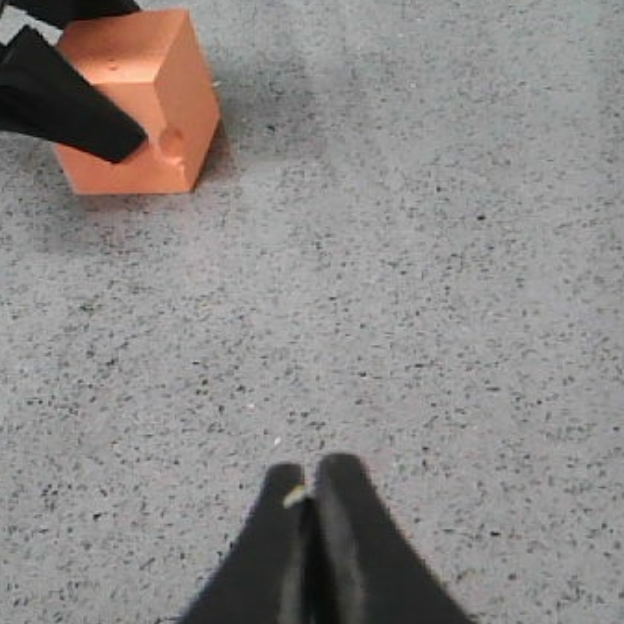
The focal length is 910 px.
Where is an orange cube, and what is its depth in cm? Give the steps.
Position in the image: (145, 86)
Opposite edges: (134, 13), (138, 194)
Apparent size = √((138 − 134)² + (194 − 13)²) = 181 px
True size ≈ 8.3 cm
Depth = focal length × true size / apparent size = 910 × 8.3 / 181 = 41.7 cm
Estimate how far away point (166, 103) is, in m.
0.398
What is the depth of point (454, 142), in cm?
41.9
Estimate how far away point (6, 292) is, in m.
0.399
